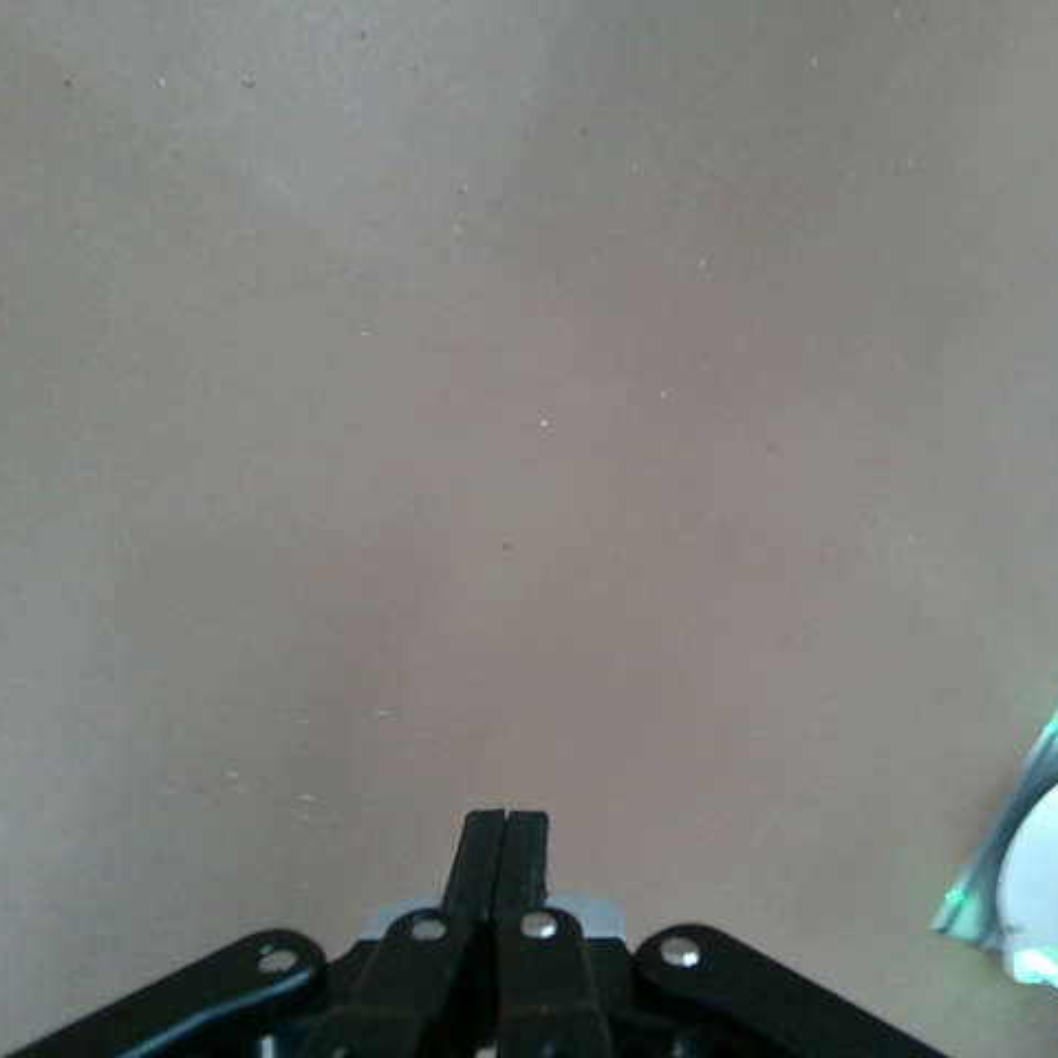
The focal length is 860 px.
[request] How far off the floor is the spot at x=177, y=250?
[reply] 0.0 cm
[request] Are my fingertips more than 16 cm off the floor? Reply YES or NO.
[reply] YES
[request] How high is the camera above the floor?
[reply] 39.0 cm
